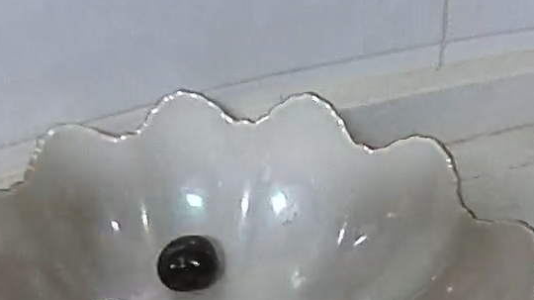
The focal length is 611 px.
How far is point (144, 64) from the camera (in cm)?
29.2
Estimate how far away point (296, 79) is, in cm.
31.9
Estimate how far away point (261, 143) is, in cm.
29.2
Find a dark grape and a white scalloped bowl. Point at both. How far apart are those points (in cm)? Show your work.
Dark grape: at (188, 264), depth ≈ 28.4 cm
White scalloped bowl: at (398, 188), depth ≈ 26.3 cm
Gap across the image ≈ 10.0 cm
Depth gap = 28.4 - 26.3 = 2.1 cm
Total distance = √(gap across the image² + depth gap²) = √(10.0² + 2.1²) = 10.2 cm
